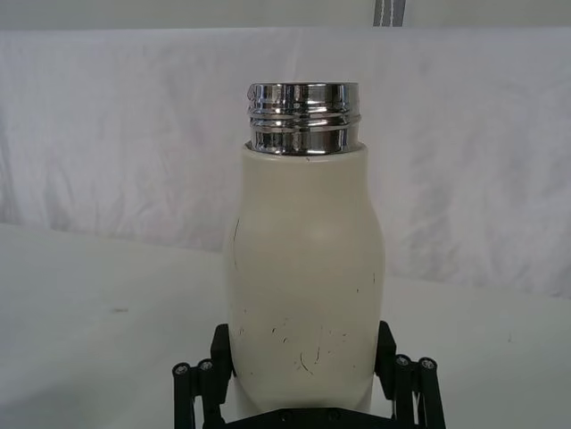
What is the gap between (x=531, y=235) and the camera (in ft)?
1.473

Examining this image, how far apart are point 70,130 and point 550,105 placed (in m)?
0.677

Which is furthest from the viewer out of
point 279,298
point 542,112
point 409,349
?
point 542,112

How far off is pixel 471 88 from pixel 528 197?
0.155 meters

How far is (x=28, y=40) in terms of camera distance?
1.758 feet

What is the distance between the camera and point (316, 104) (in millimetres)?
113

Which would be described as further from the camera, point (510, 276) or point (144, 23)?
point (144, 23)

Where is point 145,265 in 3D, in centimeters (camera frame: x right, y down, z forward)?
(-18.7, 6.0, 46.0)

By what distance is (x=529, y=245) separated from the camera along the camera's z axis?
1.486ft

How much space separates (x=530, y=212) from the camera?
0.442 meters

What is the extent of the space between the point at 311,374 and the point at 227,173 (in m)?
0.414

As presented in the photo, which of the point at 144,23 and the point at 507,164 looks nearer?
the point at 507,164

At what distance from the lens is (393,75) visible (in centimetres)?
43.2

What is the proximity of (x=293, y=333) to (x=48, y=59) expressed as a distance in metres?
0.623

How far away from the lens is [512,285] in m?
0.471

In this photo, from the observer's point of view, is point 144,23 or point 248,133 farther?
point 144,23

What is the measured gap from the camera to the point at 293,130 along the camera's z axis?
0.115m

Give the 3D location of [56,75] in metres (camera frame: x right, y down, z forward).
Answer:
(-0.361, -0.225, 0.541)

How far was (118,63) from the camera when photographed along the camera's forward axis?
20.12 inches

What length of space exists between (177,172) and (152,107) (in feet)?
0.333

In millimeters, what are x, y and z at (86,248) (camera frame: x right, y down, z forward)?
(-296, 41, 510)

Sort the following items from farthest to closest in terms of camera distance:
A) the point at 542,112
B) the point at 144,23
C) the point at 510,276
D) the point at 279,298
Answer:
the point at 144,23, the point at 510,276, the point at 542,112, the point at 279,298

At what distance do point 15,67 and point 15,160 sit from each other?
0.505 feet
